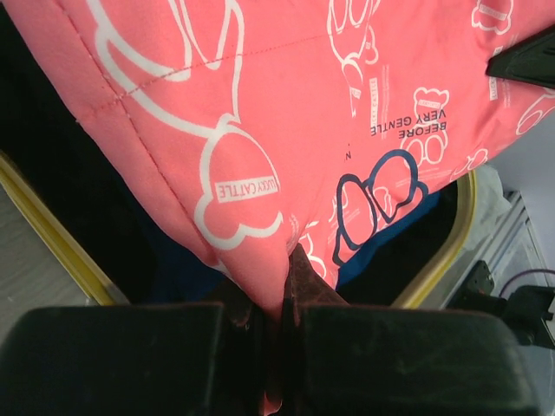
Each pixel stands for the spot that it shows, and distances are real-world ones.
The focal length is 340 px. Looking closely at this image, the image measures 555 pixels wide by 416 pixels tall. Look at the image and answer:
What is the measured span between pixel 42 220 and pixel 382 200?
23.9 cm

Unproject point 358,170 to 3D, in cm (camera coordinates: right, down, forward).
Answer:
(6.1, -2.9, 25.4)

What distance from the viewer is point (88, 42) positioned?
0.236 feet

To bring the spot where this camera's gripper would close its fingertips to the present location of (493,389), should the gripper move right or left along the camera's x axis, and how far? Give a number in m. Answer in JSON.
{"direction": "right", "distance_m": 0.022}

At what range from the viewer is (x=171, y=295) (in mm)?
257

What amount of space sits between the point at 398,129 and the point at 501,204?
16.71 inches

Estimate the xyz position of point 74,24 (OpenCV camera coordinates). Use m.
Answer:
(-0.042, -0.038, 0.070)

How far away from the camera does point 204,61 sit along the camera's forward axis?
0.310ft

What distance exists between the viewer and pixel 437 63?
256 mm

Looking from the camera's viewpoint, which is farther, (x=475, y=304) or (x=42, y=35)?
(x=475, y=304)

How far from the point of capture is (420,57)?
0.250 m

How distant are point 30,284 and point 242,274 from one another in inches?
11.16

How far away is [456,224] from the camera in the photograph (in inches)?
16.85

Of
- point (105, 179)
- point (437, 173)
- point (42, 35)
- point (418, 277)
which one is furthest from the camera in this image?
point (418, 277)

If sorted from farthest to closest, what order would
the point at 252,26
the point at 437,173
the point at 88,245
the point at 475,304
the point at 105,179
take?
the point at 475,304, the point at 437,173, the point at 105,179, the point at 88,245, the point at 252,26

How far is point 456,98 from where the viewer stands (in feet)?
0.889

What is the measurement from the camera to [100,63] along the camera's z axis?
74 mm

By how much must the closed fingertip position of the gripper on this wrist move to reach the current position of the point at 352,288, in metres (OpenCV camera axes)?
(0.094, 0.080, 0.268)

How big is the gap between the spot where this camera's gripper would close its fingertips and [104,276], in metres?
0.124

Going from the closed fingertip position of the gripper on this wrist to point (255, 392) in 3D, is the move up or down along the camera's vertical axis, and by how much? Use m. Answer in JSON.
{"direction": "down", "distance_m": 0.025}

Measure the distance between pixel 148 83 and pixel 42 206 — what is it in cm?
15.7

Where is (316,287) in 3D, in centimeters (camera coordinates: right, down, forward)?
(1.1, 2.1, 9.3)

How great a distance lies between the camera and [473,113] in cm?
27.8

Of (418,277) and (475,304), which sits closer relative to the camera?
(418,277)

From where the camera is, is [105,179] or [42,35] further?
[105,179]

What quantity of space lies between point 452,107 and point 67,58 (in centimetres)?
27.9
